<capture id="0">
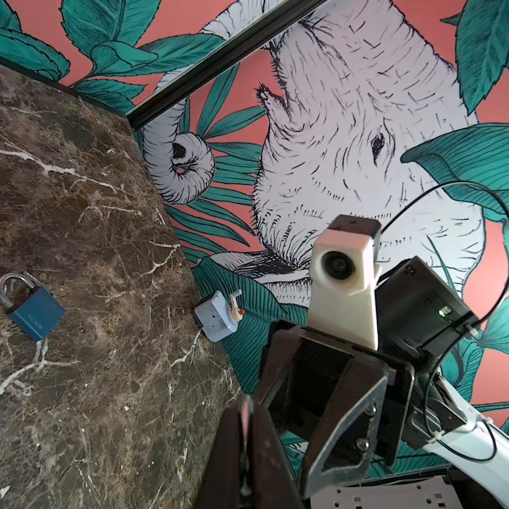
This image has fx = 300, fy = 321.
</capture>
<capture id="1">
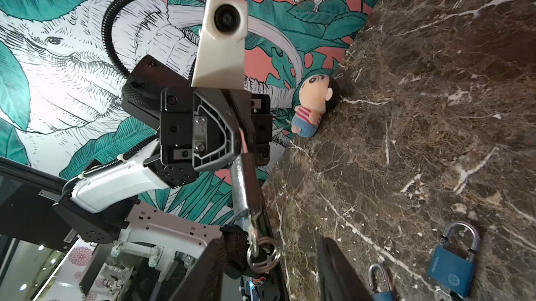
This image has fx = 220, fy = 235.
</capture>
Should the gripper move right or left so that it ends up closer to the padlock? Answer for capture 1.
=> Right
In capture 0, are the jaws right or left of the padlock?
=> Right
